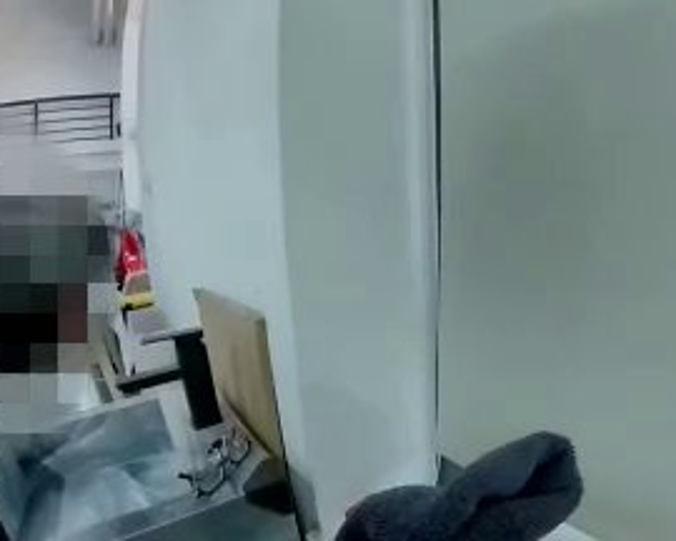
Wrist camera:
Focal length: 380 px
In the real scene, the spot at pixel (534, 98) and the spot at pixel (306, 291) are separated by 35 cm, point to point.
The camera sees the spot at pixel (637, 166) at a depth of 29 cm.
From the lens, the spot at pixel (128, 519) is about 38 cm away.
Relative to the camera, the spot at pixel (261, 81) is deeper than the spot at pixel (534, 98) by 10 cm.
